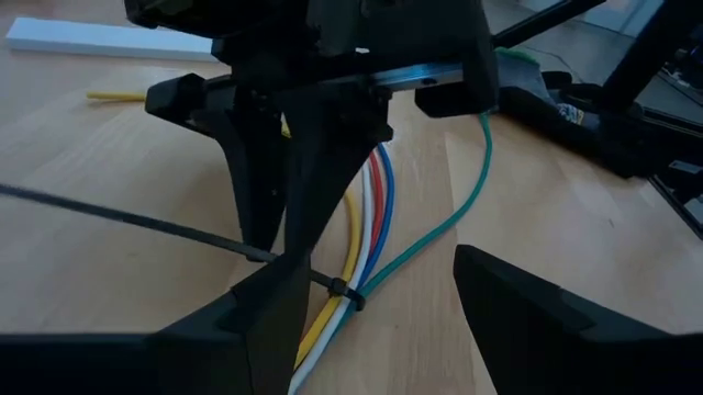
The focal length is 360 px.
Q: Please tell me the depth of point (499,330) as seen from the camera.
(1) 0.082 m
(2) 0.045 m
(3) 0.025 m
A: 1
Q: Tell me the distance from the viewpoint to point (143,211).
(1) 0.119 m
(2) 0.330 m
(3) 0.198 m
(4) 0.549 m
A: 3
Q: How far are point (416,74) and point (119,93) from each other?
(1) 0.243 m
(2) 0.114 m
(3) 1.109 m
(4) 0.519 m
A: 1
